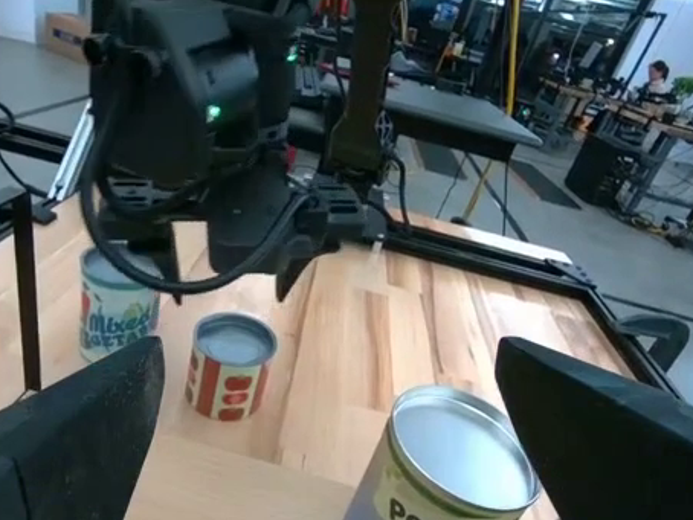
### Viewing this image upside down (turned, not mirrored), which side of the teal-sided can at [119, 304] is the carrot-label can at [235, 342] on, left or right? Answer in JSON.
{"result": "left"}

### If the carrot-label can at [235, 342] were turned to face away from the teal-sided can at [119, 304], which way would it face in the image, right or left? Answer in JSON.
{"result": "right"}

